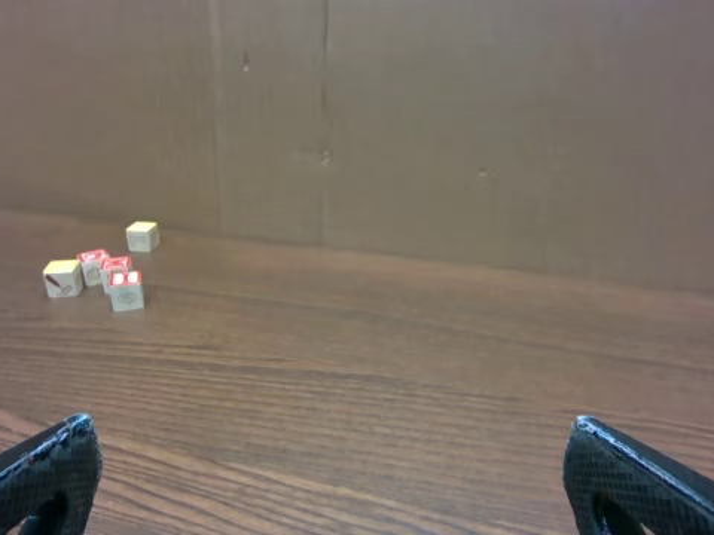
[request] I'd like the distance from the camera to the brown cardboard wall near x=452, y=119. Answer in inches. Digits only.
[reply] 22.1
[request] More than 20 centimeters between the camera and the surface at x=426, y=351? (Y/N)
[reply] Y
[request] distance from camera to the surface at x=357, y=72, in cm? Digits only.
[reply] 55.8
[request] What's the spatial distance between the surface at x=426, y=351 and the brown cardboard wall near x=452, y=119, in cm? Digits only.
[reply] 27.6
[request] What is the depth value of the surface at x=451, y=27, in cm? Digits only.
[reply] 52.1
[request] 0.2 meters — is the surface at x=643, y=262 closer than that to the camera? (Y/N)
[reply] N
